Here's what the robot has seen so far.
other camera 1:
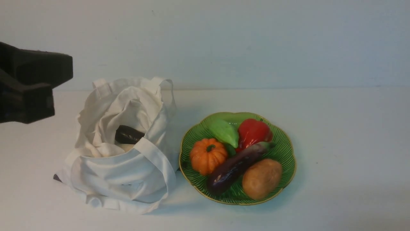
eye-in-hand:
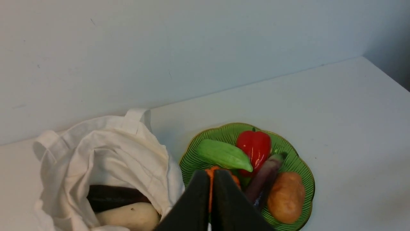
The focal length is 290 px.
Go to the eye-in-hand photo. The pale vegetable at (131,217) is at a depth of 16.4 inches.
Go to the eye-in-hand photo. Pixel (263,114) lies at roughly 27.6 inches from the camera.
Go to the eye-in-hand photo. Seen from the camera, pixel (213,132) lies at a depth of 23.8 inches.
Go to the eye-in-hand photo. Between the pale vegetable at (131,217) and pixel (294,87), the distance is 21.9 inches.
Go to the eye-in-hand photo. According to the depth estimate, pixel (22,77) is 19.7 inches from the camera.
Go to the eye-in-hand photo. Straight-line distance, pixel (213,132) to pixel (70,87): 11.5 inches.
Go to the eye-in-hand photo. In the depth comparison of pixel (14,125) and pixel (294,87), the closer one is pixel (14,125).
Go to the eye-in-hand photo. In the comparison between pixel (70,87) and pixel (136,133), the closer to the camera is pixel (136,133).
